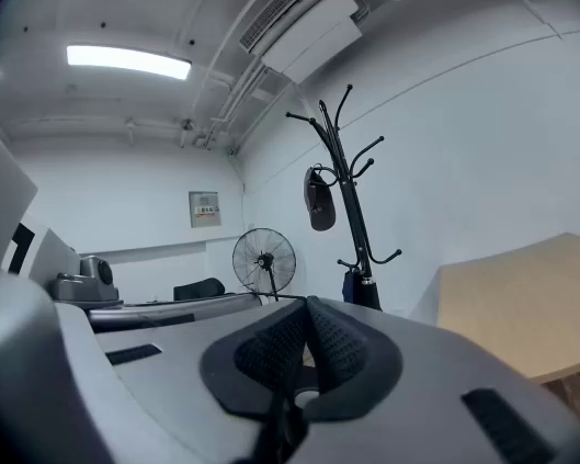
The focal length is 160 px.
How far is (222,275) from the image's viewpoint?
2.505m

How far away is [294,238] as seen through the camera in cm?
212.4

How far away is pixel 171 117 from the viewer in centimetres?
182.7

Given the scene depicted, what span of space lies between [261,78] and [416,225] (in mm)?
2375

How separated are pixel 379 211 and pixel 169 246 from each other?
8.747 ft

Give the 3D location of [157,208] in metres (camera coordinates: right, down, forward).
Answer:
(-1.902, -0.286, 2.041)

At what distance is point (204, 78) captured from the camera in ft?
4.495

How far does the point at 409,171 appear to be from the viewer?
42.40 inches

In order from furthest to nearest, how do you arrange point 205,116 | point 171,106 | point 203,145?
point 203,145 > point 205,116 > point 171,106

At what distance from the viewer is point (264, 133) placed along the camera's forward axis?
7.547 ft

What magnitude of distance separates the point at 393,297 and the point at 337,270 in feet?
2.037

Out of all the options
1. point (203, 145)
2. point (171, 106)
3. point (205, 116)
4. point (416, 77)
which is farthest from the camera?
point (203, 145)

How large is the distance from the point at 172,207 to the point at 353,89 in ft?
9.093

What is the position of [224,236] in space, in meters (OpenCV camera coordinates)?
(-1.055, 0.081, 2.598)

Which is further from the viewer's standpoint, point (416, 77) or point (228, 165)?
point (228, 165)

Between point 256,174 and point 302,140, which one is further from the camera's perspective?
point 256,174

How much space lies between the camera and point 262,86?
71.53 inches

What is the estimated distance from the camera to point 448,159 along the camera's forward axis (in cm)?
83.6

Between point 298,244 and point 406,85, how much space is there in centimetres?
204.0

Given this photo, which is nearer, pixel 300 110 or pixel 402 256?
pixel 402 256

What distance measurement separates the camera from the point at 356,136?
1349mm

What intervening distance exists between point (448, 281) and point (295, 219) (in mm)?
1668

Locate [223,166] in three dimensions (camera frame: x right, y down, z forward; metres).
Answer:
(-1.213, -1.151, 2.735)
